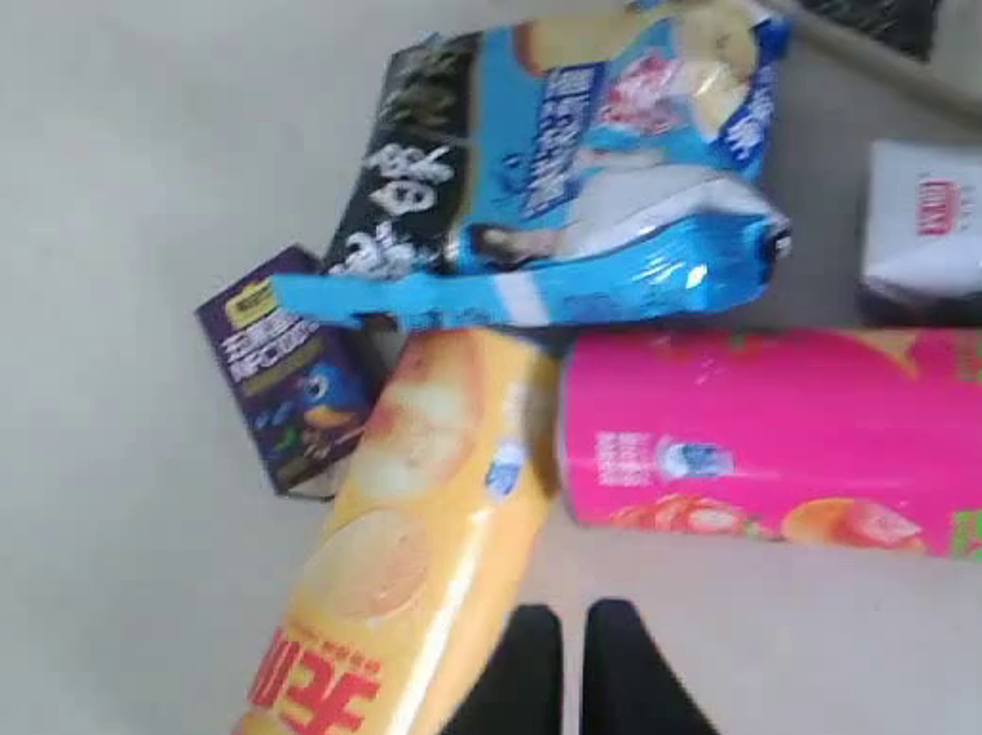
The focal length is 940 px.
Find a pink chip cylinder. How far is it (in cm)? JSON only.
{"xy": [866, 451], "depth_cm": 26.1}
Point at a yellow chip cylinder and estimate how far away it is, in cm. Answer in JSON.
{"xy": [381, 630], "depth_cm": 29.1}
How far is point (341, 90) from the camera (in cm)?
42.0
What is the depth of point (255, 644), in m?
0.370
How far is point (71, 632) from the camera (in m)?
0.396
